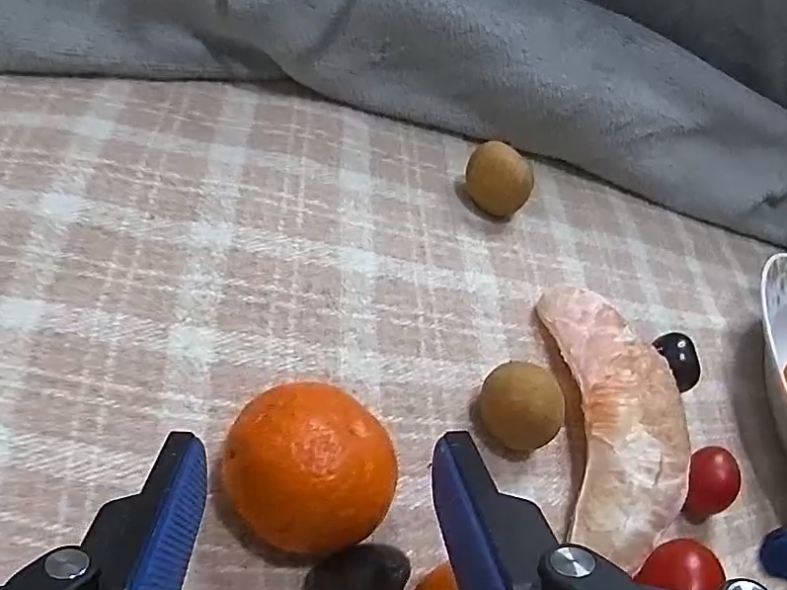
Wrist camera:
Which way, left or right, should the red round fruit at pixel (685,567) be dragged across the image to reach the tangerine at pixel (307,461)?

left

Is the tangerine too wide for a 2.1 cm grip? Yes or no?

yes

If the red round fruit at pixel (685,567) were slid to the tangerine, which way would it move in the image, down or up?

up

